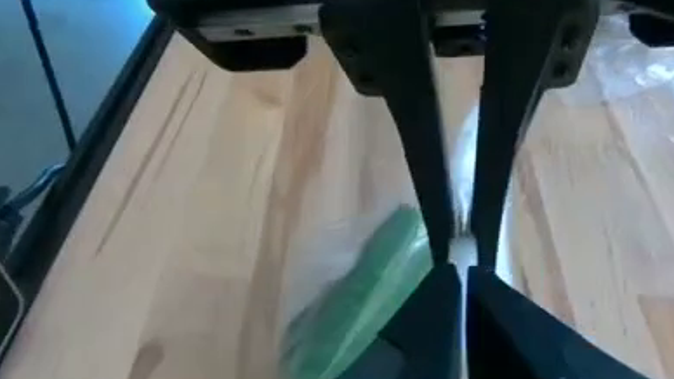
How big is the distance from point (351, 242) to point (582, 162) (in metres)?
0.19

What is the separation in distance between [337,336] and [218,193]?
4.61 inches

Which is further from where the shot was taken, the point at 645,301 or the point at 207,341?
the point at 645,301

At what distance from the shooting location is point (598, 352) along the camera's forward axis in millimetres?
66

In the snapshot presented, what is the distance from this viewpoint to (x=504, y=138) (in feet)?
0.50

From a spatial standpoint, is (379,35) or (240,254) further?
(240,254)

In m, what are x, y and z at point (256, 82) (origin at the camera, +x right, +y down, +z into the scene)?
(-0.058, -0.079, 0.425)

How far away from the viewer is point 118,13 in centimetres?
188.1

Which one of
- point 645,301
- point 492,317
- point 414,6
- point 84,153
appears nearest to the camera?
point 492,317

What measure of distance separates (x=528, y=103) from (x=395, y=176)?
0.22 metres

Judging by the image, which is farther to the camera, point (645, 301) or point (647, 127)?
point (647, 127)

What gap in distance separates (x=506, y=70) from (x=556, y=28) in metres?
0.02

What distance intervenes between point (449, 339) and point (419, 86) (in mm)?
97

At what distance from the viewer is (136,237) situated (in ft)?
1.04

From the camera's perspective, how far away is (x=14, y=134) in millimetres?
1437

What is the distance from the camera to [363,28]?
15.5 centimetres

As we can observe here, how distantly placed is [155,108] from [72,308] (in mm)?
155

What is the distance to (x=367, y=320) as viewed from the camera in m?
0.29

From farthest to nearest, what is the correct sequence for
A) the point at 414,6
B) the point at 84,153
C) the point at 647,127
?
the point at 647,127 → the point at 84,153 → the point at 414,6

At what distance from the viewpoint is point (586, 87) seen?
1.541 feet

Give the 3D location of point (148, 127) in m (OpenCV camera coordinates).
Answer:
(-0.119, -0.040, 0.379)

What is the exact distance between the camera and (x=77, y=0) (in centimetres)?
190.1

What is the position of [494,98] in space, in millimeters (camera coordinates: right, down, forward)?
(44, -25, 152)
